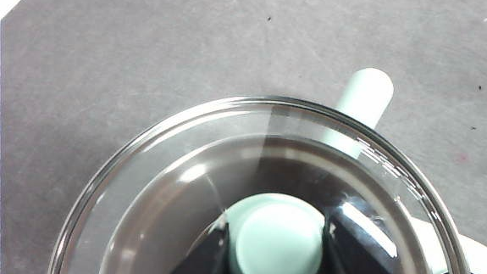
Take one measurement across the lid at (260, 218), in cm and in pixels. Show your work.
Actual span ≈ 15.2 cm
Opposite edges: (68, 218), (450, 218)
Span in the image = 450 − 68 = 382 px
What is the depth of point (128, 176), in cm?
16.2
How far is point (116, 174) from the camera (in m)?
0.161
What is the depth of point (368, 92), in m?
0.260
